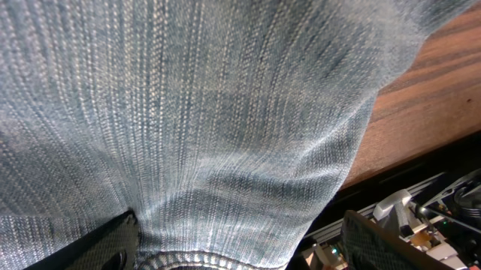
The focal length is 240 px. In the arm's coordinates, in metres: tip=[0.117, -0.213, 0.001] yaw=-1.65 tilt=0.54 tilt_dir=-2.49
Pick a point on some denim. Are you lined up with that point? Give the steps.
Denim: at (186, 105)
Spot straight below the gripper: (227, 194)
Offset right in the picture ≈ -0.009 m
Offset up in the picture ≈ 0.046 m
Picture right, in the arm's axes = (cos(yaw), sin(yaw)) = (cos(-1.65), sin(-1.65)) = (-0.079, -0.997)
Picture up, in the arm's axes = (-sin(yaw), cos(yaw)) = (0.997, -0.079)
Move = offset right × picture right + offset up × picture up = -0.009 × (-0.079, -0.997) + 0.046 × (0.997, -0.079) = (0.047, 0.005) m
New position = tip + move = (0.117, -0.213) + (0.047, 0.005) = (0.164, -0.208) m
Distance to move = √(0.047² + 0.005²) = 0.047 m
Lined up (within 0.02 m)? 0.047 ≥ 0.02, so no
